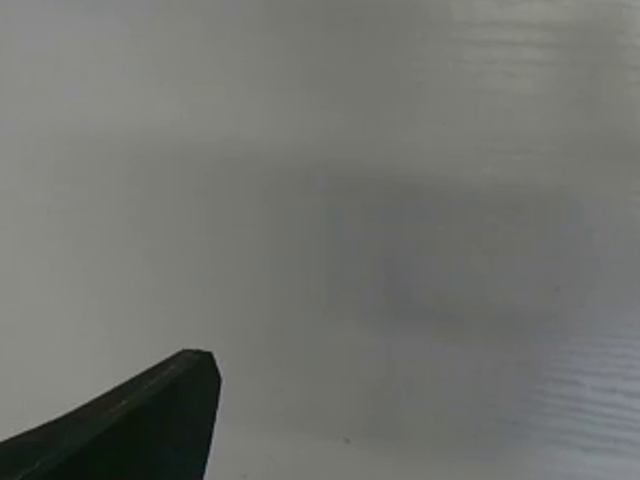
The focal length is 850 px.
Looking at this photo, what's the depth of the surface at column 253, row 234, in millimeters? Digits only.
Answer: 259
Verify: the surface at column 294, row 174 has smaller depth from the camera than the surface at column 542, row 3.
Answer: No.
Determine whether the surface at column 459, row 20 is positioned farther from the camera than the surface at column 275, row 457.
Answer: No.
From the camera, how far is the surface at column 320, row 393, in millimeters? Digits only.
Answer: 264
For the log: distance between the surface at column 634, row 478 and the surface at column 253, row 234, in millimeters? Digits only.
Answer: 135
Can you measure the surface at column 275, row 457 to the surface at column 542, row 3, in millimeters? Digits only.
Answer: 160
